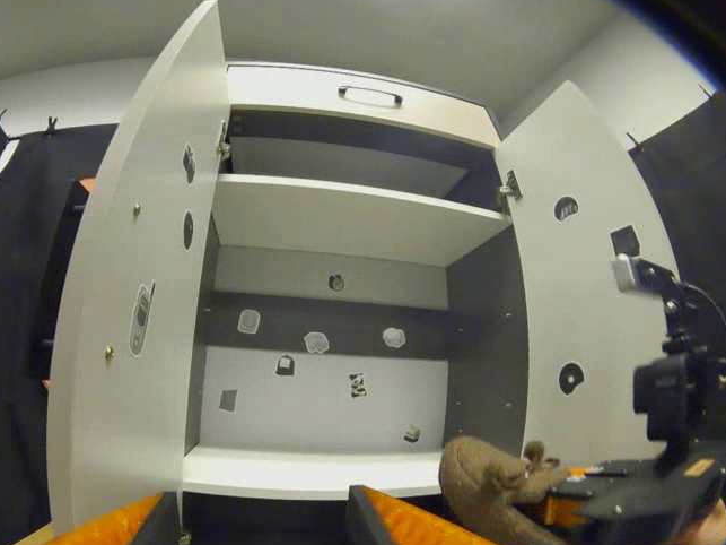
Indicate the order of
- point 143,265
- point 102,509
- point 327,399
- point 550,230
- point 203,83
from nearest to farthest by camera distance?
point 102,509, point 143,265, point 203,83, point 550,230, point 327,399

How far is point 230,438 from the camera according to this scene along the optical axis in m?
0.59

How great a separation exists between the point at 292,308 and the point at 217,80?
49.8cm

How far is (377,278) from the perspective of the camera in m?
0.78

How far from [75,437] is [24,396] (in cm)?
90.5

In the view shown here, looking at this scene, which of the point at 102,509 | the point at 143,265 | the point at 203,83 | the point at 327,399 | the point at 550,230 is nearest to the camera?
the point at 102,509

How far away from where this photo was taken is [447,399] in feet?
2.38

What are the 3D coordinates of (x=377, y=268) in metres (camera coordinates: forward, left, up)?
(0.790, -0.033, 0.010)

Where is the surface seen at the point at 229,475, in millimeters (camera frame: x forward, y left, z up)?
(374, 159, -297)

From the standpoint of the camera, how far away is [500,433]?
521 millimetres

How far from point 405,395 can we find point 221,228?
0.53m

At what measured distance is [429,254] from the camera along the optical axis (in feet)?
2.49

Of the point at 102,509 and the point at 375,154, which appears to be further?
the point at 375,154

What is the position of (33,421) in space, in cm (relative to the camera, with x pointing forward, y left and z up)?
(56.3, 83.6, -41.6)

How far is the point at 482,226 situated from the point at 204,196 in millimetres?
443

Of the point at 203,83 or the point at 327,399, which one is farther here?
the point at 327,399

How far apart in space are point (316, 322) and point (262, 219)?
26.1 cm

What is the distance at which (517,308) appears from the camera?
55.5 centimetres

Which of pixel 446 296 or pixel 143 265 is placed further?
pixel 446 296

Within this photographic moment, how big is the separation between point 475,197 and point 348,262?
0.32 meters

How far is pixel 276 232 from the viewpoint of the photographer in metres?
0.65

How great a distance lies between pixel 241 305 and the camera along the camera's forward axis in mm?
685

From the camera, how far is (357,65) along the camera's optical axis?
181.1 cm
